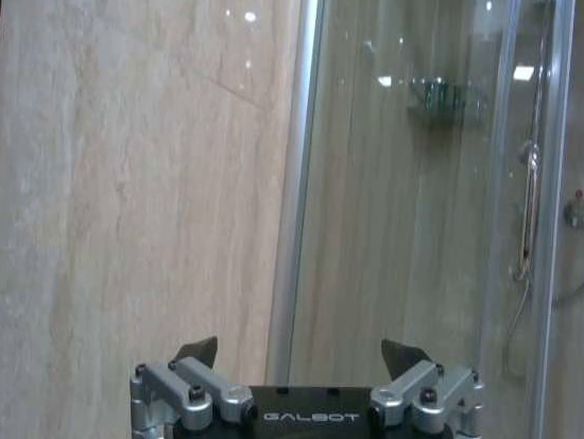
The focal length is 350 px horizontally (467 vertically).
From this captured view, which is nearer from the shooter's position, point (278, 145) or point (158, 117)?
point (158, 117)

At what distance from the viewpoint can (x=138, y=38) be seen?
1.638ft

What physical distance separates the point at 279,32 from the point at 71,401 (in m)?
0.608

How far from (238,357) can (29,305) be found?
1.171ft

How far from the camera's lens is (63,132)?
429 mm

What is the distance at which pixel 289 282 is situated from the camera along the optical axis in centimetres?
71.9

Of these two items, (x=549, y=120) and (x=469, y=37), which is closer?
(x=549, y=120)

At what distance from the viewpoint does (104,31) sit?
464 mm

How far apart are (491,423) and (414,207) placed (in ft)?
0.922

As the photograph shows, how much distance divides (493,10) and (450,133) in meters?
0.159

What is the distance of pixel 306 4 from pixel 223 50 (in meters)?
0.246

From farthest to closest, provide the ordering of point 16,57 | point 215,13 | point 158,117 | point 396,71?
point 396,71 > point 215,13 > point 158,117 > point 16,57

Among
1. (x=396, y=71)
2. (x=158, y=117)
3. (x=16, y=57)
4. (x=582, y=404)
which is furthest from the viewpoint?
(x=582, y=404)

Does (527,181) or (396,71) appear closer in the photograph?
(527,181)

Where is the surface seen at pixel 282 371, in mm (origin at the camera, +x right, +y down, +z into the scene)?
(-19, 234, 708)

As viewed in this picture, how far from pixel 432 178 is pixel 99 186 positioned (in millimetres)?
528

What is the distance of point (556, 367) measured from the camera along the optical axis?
107.2 cm

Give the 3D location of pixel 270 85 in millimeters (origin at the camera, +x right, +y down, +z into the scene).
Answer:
(-45, -203, 707)

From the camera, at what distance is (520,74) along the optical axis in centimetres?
55.3

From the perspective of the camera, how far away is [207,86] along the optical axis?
0.592m

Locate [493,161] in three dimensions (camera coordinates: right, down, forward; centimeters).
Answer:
(31.7, -6.9, 55.7)

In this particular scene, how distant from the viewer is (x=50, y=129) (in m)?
0.419

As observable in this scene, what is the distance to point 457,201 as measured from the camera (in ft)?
1.909
